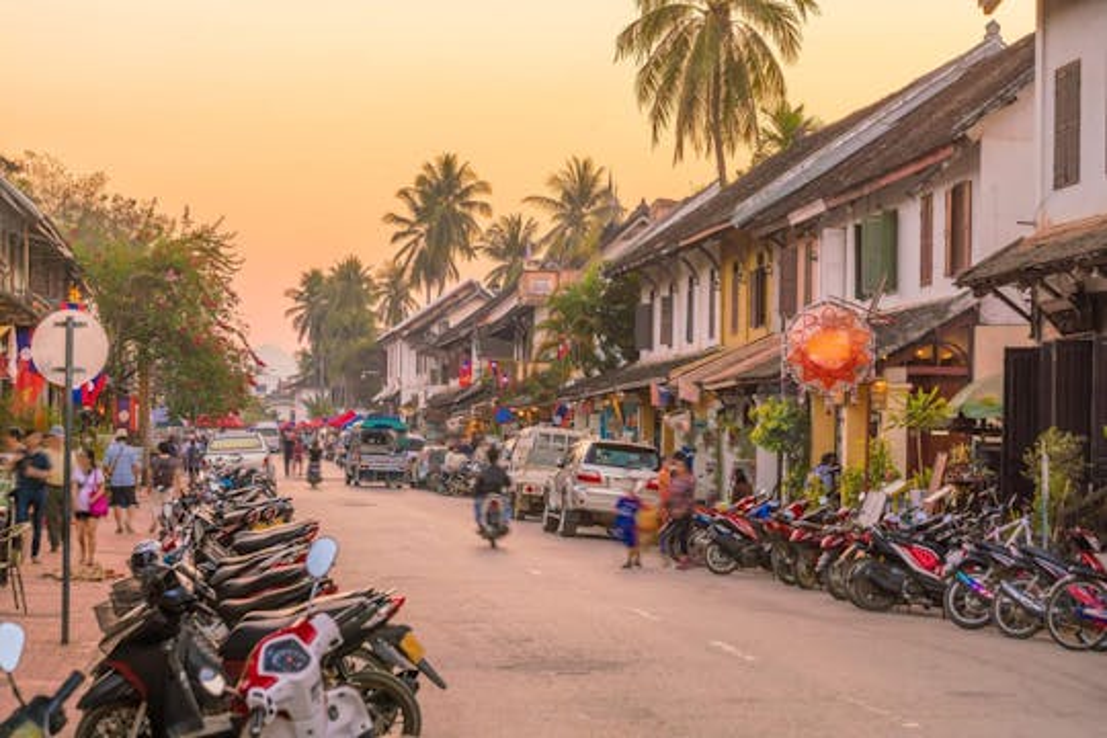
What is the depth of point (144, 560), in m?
10.38
